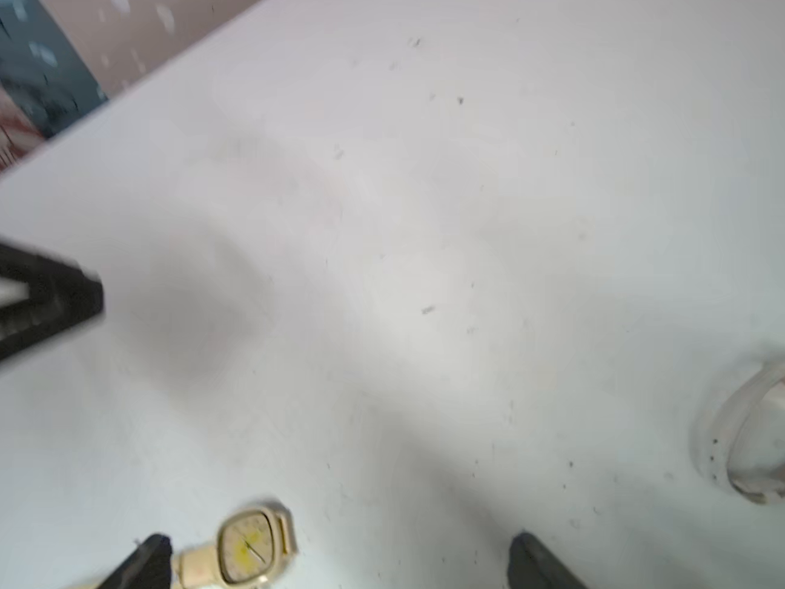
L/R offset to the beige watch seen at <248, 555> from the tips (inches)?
1.8 to the left
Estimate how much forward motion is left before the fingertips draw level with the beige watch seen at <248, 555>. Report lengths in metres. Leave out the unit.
0.068
